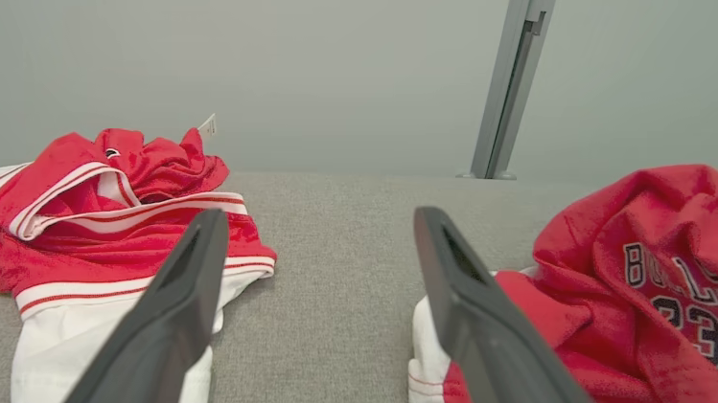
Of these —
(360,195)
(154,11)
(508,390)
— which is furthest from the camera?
(154,11)

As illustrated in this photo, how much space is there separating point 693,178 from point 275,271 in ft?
0.792

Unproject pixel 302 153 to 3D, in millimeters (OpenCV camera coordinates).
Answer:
(-92, -77, 758)

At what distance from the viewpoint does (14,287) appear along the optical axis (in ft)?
0.869

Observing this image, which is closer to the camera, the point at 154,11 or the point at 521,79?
the point at 154,11

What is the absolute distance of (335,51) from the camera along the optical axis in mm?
681

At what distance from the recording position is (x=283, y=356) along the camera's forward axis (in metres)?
0.250

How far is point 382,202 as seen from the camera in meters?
0.420

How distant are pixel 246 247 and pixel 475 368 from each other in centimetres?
24.9

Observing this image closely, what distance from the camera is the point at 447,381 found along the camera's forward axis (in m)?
0.230

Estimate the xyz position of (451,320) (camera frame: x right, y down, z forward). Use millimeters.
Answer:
(15, 20, 80)

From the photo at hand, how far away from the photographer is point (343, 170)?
77.8 cm

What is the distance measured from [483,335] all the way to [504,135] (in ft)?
2.478

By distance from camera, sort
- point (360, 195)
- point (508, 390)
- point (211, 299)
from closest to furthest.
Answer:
point (508, 390), point (211, 299), point (360, 195)

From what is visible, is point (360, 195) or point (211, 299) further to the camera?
point (360, 195)

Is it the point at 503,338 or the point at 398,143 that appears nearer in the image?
the point at 503,338

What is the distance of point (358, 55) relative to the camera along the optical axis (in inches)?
27.04

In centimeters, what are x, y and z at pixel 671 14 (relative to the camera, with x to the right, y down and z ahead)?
(46.1, -27.6, 69.7)

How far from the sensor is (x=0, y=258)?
27.5cm

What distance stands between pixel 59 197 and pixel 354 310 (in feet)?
0.702

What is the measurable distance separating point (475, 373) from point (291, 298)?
22.7 cm

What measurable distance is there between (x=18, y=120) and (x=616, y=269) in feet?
2.661

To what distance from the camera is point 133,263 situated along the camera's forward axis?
294 millimetres
